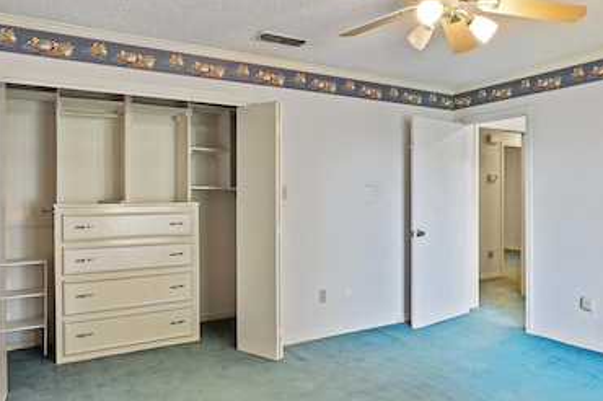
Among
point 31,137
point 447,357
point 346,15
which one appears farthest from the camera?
point 31,137

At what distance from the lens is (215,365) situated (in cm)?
369

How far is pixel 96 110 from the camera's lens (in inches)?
173

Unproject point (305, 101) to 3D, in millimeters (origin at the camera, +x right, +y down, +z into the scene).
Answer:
(55, -886, 4308)

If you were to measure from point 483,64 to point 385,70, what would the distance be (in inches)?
34.6

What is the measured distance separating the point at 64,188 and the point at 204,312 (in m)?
1.75

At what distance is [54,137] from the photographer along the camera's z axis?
4.37 m

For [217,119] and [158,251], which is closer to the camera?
[158,251]

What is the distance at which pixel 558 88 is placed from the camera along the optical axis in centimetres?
397

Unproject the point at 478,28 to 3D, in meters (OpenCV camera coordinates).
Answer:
(0.90, -0.87, 2.33)

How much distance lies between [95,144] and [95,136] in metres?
0.07

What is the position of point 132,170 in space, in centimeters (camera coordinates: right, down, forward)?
(-153, -28, 460)

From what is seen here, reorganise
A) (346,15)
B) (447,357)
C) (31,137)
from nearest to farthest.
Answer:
(346,15), (447,357), (31,137)

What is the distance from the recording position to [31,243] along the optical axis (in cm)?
434

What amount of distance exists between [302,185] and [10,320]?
2662 millimetres

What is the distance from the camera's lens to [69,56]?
11.6ft

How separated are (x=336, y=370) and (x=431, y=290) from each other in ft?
5.11

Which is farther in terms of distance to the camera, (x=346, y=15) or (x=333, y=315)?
(x=333, y=315)

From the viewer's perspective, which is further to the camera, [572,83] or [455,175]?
[455,175]

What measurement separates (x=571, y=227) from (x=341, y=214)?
2.04 metres

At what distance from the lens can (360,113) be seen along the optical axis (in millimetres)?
4575

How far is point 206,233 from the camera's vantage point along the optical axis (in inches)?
196

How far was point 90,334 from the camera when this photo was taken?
3.95 m
